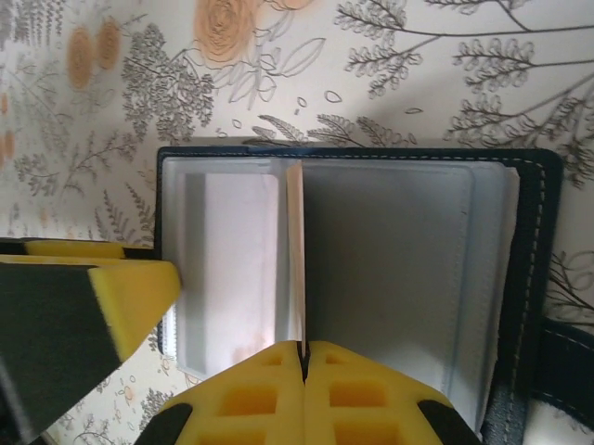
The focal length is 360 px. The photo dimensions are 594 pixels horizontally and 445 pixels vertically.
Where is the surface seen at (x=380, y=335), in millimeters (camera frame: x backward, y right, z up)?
(-109, 24, -34)

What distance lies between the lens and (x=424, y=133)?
105 mm

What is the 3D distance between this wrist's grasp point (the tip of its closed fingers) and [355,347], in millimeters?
26

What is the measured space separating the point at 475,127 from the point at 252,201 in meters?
0.077

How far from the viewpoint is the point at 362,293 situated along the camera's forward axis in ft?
0.367

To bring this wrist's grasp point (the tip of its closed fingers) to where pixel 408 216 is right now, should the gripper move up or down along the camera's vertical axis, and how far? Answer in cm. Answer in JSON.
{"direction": "up", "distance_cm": 3.7}

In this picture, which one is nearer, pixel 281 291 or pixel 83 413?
pixel 281 291

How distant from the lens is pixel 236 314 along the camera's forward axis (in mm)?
142

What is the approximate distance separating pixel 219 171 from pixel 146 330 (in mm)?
67

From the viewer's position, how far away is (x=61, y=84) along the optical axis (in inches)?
10.30

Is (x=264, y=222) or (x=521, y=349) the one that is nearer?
(x=521, y=349)

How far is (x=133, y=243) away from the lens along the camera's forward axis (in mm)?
214

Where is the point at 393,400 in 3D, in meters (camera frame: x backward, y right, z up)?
(-0.064, 0.017, -0.032)

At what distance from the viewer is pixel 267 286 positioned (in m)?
0.132

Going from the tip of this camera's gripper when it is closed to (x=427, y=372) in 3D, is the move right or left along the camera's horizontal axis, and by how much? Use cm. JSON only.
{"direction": "right", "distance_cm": 3.5}

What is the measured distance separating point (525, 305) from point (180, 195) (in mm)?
130

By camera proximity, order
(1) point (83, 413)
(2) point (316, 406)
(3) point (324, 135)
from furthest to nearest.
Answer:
1. (1) point (83, 413)
2. (3) point (324, 135)
3. (2) point (316, 406)

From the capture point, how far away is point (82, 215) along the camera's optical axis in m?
0.256

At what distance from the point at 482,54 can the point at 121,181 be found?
0.199 metres

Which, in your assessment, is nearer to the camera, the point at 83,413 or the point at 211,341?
the point at 211,341

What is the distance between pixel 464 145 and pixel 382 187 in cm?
2.5

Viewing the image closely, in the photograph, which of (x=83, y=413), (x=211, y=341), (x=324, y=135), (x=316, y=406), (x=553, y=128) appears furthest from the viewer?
(x=83, y=413)

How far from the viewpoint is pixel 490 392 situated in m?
0.095

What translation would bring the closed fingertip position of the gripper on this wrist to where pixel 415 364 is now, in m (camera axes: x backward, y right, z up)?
(-0.011, 0.032, -0.006)

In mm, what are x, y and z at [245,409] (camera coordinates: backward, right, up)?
(-72, -11, -37)

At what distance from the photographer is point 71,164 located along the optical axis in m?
0.261

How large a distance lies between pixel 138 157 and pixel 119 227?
50mm
